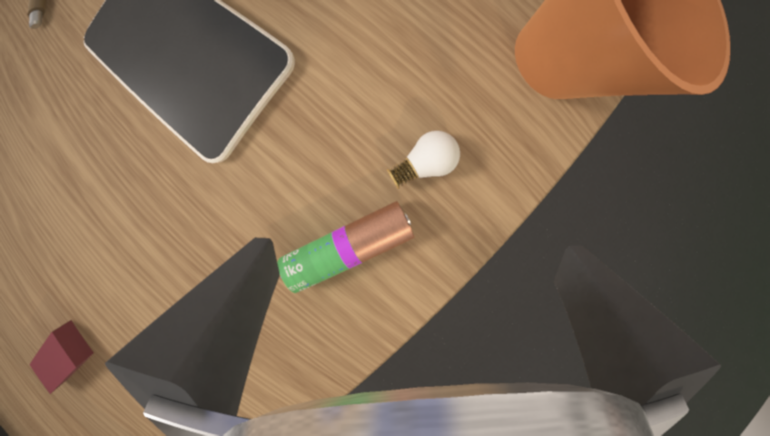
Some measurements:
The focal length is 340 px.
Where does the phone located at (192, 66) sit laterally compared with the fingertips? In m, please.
0.124 to the left
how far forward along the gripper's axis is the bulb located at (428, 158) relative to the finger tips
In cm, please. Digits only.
6.4
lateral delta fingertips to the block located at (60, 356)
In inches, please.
10.6 to the left
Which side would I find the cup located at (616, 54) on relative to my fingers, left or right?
right
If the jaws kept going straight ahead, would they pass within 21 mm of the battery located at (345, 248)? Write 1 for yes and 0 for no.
0
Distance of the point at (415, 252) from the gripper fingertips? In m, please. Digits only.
0.078
